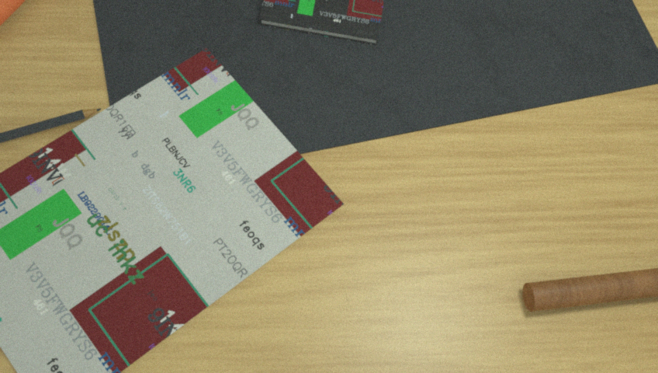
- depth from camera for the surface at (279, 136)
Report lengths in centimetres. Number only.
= 64.0
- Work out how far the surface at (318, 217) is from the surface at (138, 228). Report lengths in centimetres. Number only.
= 15.7
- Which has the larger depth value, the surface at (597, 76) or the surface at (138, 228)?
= surface at (597, 76)
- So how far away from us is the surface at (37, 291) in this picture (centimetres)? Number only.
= 56.3
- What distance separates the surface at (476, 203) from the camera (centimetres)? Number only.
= 63.3
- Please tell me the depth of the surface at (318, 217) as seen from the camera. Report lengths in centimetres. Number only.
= 61.1
